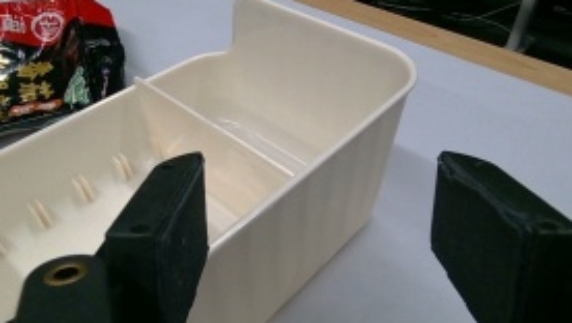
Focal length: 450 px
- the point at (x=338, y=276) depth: 8.7 inches
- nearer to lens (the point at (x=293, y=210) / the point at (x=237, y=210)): the point at (x=293, y=210)
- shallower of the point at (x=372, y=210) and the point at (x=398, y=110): the point at (x=398, y=110)
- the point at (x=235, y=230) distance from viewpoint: 4.4 inches
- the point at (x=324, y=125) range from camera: 9.8 inches
